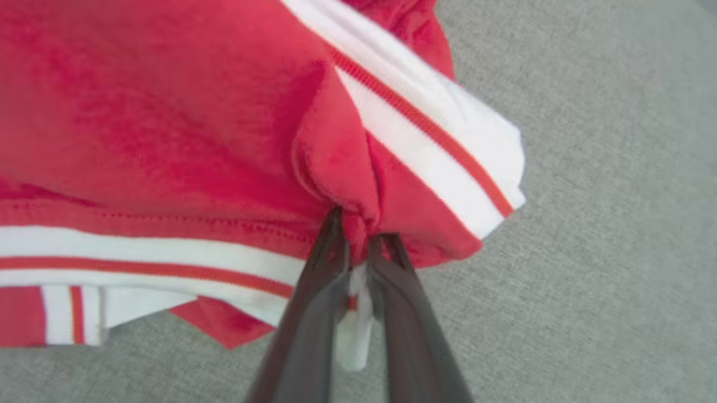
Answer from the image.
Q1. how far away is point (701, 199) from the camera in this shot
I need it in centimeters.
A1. About 15.4 cm.

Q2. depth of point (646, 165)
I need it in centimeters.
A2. About 15.0 cm.

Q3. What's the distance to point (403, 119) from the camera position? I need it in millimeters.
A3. About 101 mm.

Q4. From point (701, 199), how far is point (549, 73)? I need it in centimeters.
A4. About 9.0 cm.

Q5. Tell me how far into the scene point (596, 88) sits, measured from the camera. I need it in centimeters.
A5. About 15.0 cm.

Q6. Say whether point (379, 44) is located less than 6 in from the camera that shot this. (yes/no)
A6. Yes.

